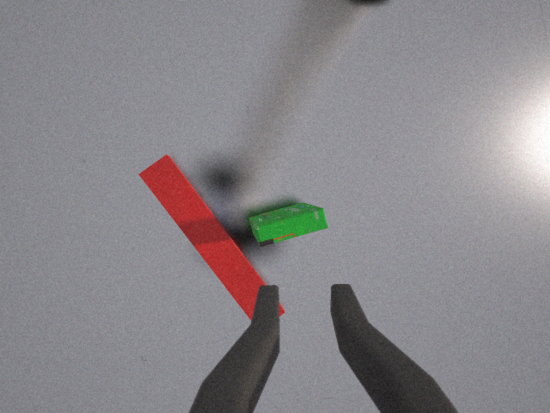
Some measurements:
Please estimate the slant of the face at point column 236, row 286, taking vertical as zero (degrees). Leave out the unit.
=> 90
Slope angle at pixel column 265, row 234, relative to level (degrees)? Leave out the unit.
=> 0
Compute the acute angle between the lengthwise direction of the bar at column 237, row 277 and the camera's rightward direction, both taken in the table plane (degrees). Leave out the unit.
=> 54
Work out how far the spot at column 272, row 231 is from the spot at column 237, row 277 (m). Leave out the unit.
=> 0.06
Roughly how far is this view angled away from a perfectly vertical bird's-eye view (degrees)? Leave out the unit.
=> 8
